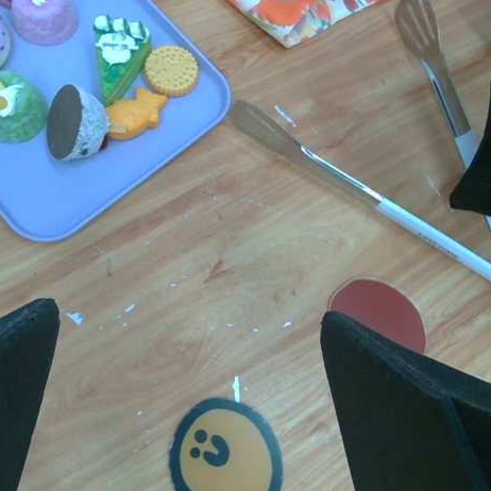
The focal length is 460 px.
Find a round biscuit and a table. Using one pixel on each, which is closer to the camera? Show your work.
Round biscuit: pixel (170, 69), depth ≈ 39.7 cm
Table: pixel (189, 340), depth ≈ 35.6 cm
Comparison: 35.6 < 39.7
Closer: table
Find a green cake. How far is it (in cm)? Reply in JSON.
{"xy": [11, 106], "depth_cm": 35.0}
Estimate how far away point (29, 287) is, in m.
0.354
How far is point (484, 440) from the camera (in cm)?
6.6
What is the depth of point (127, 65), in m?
0.377
